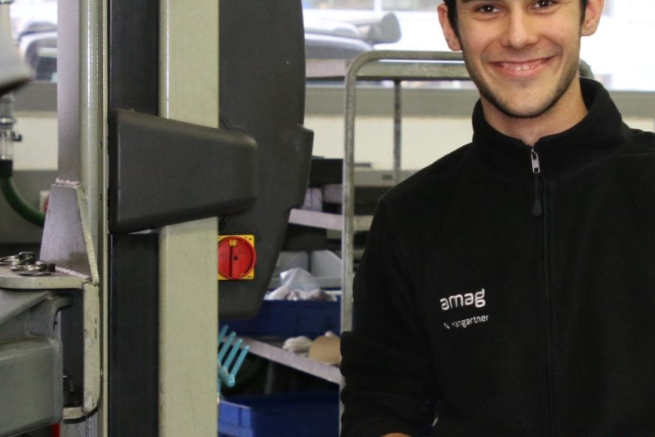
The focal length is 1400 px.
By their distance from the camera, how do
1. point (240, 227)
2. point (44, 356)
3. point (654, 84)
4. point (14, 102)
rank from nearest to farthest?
point (44, 356)
point (240, 227)
point (14, 102)
point (654, 84)

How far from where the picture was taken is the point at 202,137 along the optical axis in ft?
4.27

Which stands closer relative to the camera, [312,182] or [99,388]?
[99,388]

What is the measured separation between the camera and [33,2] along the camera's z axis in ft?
17.0

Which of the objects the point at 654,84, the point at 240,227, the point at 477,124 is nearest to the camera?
the point at 240,227

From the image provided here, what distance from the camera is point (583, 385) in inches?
63.5

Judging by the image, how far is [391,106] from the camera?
534cm

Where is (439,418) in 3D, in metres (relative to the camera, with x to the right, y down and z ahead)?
(0.14, 0.26, 1.79)

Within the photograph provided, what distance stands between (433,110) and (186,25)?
411cm

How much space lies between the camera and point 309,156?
1.48m

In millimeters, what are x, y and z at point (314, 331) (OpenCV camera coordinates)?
(-37, 318, 3930)

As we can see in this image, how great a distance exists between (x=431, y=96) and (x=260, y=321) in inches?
68.2

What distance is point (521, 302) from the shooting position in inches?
64.6

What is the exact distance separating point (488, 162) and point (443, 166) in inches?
3.9

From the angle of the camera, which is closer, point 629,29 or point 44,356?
point 44,356

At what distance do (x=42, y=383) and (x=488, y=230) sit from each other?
0.68 m

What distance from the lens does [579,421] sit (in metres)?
1.61

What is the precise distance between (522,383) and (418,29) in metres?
4.05

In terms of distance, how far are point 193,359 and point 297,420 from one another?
2565 millimetres

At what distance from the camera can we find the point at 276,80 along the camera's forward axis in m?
1.42

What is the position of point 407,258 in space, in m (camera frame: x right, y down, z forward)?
(0.10, 0.05, 1.76)

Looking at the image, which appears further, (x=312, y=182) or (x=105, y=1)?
(x=312, y=182)

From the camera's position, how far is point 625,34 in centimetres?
575
